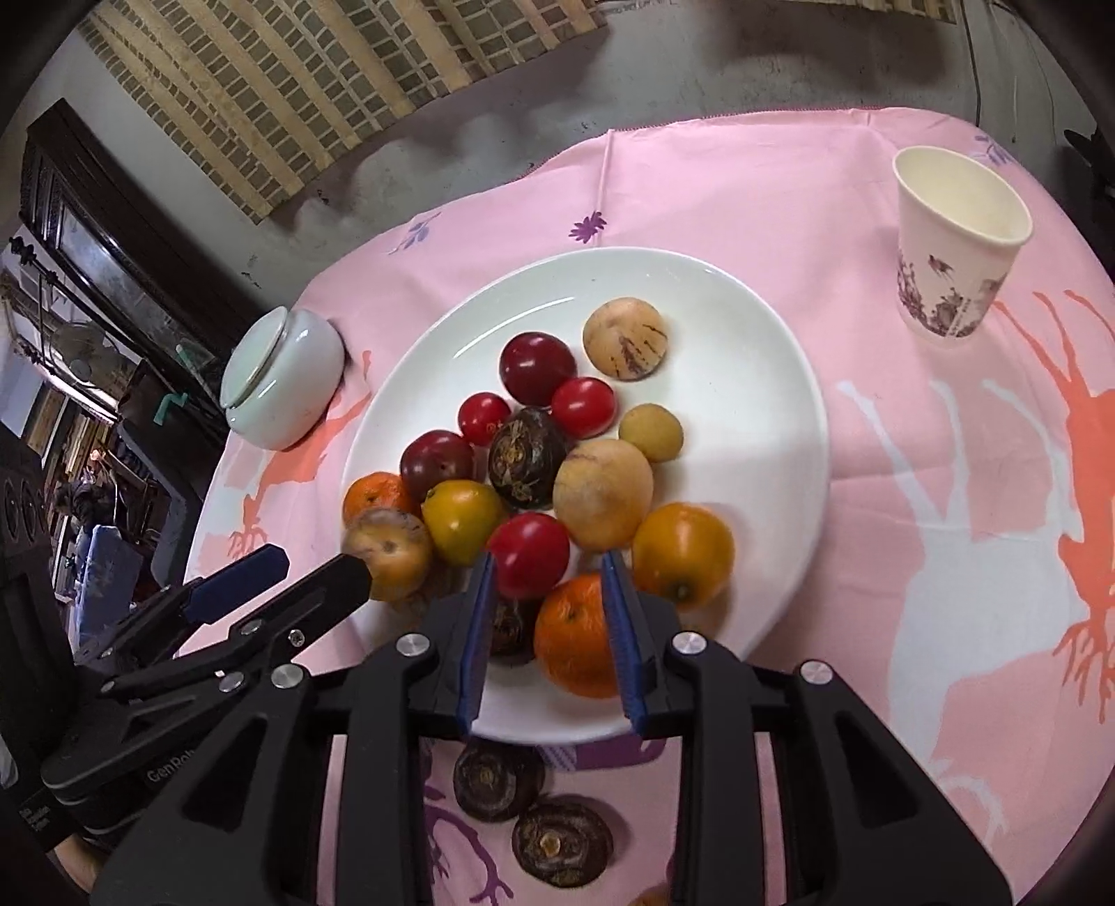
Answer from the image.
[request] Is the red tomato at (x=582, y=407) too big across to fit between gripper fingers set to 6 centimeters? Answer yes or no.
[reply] No.
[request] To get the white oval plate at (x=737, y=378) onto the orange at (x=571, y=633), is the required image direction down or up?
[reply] Down.
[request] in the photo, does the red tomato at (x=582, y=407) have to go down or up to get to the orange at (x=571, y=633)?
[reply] Down.
